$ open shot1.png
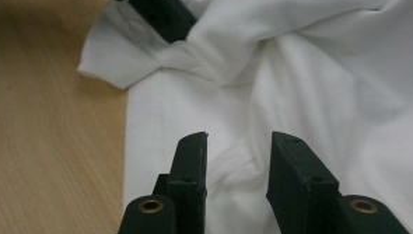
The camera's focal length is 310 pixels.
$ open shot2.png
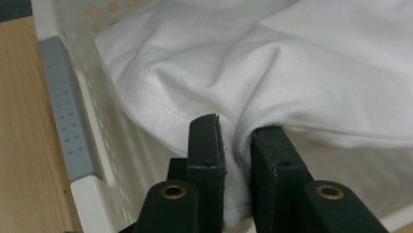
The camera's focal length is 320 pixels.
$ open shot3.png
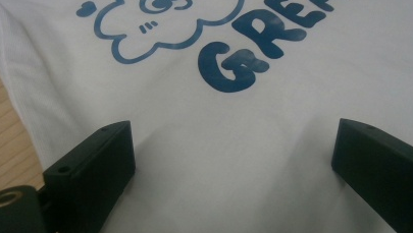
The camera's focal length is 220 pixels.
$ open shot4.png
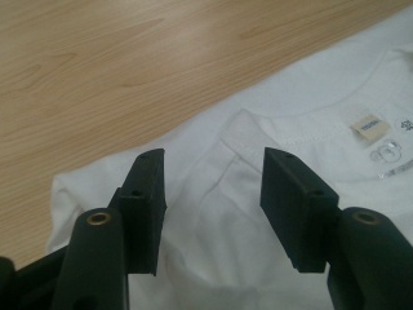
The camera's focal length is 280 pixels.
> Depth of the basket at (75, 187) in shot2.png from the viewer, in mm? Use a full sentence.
The camera sees the basket at (75, 187) in shot2.png at a depth of 126 millimeters.
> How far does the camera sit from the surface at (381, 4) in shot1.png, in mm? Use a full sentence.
The depth of the surface at (381, 4) in shot1.png is 153 millimeters.
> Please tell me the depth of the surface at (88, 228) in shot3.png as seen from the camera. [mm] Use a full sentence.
The depth at the surface at (88, 228) in shot3.png is 62 millimeters.
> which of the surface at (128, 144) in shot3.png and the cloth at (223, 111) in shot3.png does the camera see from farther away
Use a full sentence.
Comparing the surface at (128, 144) in shot3.png with the cloth at (223, 111) in shot3.png, the object at greater depth is the cloth at (223, 111) in shot3.png.
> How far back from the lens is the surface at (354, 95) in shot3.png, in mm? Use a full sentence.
Measured from the camera, the surface at (354, 95) in shot3.png is 115 millimeters away.
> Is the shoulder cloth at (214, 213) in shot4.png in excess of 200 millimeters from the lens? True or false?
False.
